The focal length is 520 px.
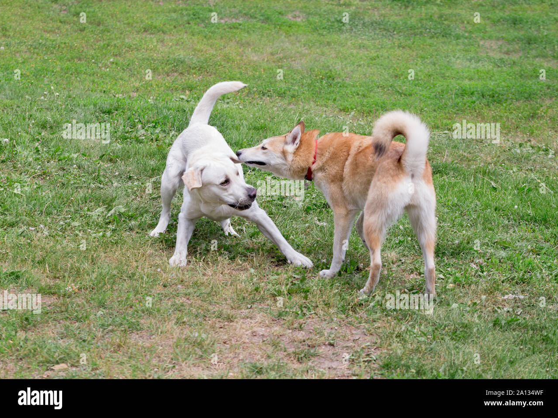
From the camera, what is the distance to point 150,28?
1678cm

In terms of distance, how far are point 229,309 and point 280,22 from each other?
50.5 ft

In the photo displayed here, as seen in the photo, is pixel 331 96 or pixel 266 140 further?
pixel 331 96

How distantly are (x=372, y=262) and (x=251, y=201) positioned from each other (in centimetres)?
141

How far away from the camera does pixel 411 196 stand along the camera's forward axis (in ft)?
14.8

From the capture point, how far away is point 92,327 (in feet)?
13.5

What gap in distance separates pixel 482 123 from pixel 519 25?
1009 centimetres

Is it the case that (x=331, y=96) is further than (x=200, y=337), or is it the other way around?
(x=331, y=96)

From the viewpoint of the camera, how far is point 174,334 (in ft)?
13.3

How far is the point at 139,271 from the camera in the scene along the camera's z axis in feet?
16.4

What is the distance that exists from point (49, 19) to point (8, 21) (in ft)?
4.34

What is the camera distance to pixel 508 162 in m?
8.64

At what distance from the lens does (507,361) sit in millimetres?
3790

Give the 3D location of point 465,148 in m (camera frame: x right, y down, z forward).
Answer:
(3.25, -1.05, 9.07)

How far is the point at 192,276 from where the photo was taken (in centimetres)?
503

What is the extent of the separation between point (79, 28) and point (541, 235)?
14.8m

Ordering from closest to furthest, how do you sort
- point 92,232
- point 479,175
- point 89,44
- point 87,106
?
point 92,232, point 479,175, point 87,106, point 89,44

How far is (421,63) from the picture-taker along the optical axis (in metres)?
15.2

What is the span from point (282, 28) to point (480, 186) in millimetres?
12066

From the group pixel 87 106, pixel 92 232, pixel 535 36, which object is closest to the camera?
pixel 92 232

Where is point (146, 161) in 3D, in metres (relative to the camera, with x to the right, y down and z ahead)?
(-1.87, -0.67, 7.35)

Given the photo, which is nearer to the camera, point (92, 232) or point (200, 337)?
point (200, 337)

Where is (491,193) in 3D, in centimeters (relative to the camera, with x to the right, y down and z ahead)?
(290, -22, 710)
